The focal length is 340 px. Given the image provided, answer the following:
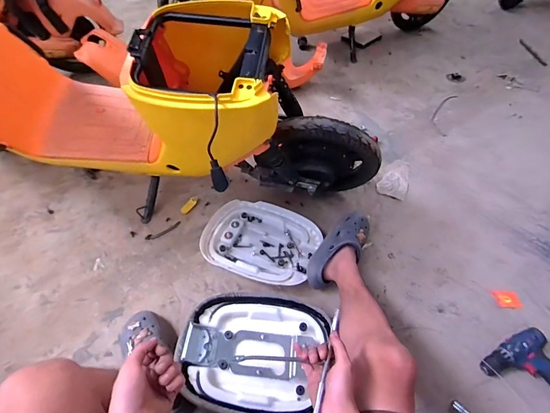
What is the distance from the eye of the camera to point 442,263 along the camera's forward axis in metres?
1.03

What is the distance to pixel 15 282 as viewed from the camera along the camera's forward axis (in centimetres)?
95.6

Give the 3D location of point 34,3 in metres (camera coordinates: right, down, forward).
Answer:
(-0.909, -0.769, 1.295)

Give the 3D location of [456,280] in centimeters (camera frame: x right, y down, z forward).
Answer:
(53.4, 21.8, 100.8)

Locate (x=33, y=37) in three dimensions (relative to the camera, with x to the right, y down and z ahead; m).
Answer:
(-0.955, -0.669, 1.352)

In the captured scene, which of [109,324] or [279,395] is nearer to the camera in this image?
[279,395]

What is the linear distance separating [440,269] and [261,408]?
2.132 feet

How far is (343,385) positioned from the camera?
503 millimetres

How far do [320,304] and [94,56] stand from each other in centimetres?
127.2

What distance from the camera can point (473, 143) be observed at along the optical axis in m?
1.38

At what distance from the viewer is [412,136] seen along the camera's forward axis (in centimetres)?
143.3

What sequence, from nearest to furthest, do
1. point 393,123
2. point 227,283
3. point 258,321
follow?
point 258,321 < point 227,283 < point 393,123

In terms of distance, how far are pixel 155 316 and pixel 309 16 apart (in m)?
1.50

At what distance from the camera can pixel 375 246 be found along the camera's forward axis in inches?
41.51

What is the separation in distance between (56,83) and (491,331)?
55.48 inches

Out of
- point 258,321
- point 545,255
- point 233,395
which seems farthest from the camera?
point 545,255

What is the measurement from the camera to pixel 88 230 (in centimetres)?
108.8

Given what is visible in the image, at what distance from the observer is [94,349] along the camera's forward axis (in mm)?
855

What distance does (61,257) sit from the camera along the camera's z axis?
3.355ft

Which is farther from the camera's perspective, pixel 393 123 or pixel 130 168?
pixel 393 123

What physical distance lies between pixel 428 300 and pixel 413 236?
0.21m

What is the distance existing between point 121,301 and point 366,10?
1.66 metres

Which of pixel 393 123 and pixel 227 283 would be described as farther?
pixel 393 123
